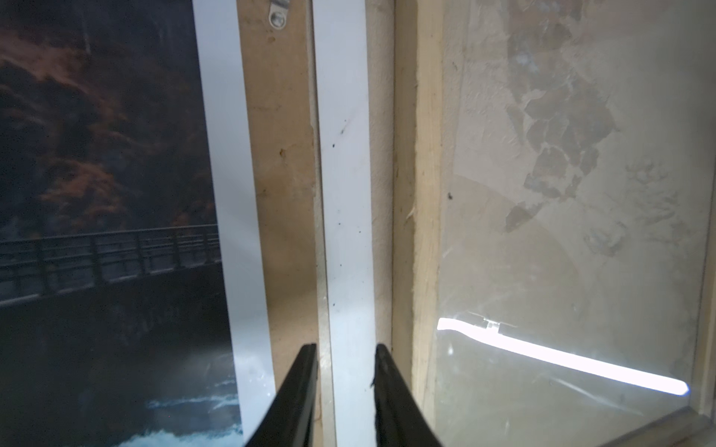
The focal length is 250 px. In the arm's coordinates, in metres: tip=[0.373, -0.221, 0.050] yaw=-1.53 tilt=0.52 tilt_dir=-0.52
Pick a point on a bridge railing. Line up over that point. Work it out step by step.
Bridge railing: at (96, 258)
Where the gripper would land: (323, 324)
Offset right in the picture: about -0.089 m
Offset up in the picture: about 0.037 m
Picture right, in the arm's axes = (cos(yaw), sin(yaw)) = (cos(-1.53), sin(-1.53)) = (0.041, -0.999)
Picture up, in the arm's axes = (-sin(yaw), cos(yaw)) = (0.999, 0.041)
Move = offset right * picture right + offset up * picture up = -0.089 * (0.041, -0.999) + 0.037 * (0.999, 0.041) = (0.033, 0.090) m
Target = tip + move = (0.373, -0.221) + (0.033, 0.090) = (0.406, -0.131) m
Distance to move = sqrt(0.033^2 + 0.090^2) = 0.096 m
Lined up already (within 0.02 m)? 0.096 >= 0.02, so no
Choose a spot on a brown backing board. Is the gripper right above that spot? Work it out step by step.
Brown backing board: at (279, 174)
Where the gripper would land: (323, 324)
Offset right in the picture: about -0.020 m
Offset up in the picture: about 0.068 m
Picture right, in the arm's axes = (cos(yaw), sin(yaw)) = (cos(-1.53), sin(-1.53)) = (0.041, -0.999)
Picture up, in the arm's axes = (-sin(yaw), cos(yaw)) = (0.999, 0.041)
Move = offset right * picture right + offset up * picture up = -0.020 * (0.041, -0.999) + 0.068 * (0.999, 0.041) = (0.067, 0.023) m
Target = tip + move = (0.373, -0.221) + (0.067, 0.023) = (0.440, -0.198) m
Distance to move = sqrt(0.067^2 + 0.023^2) = 0.071 m
Lined up (within 0.02 m)? 0.071 >= 0.02, so no
